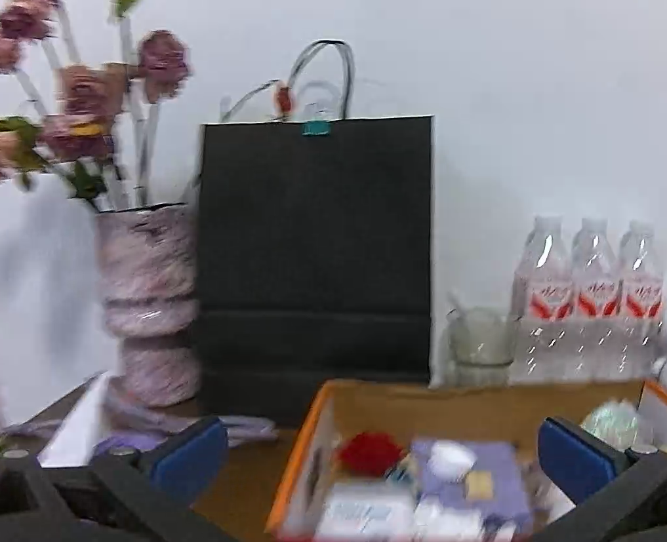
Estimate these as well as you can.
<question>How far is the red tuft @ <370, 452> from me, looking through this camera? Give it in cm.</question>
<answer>39.9</answer>
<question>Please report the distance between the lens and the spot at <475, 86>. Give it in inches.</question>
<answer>21.7</answer>
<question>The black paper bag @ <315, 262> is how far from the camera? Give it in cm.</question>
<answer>50.1</answer>
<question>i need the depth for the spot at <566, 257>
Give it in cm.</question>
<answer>54.2</answer>
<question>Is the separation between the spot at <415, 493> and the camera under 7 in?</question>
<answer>No.</answer>
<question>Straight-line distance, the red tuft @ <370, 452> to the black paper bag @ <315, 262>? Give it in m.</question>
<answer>0.200</answer>
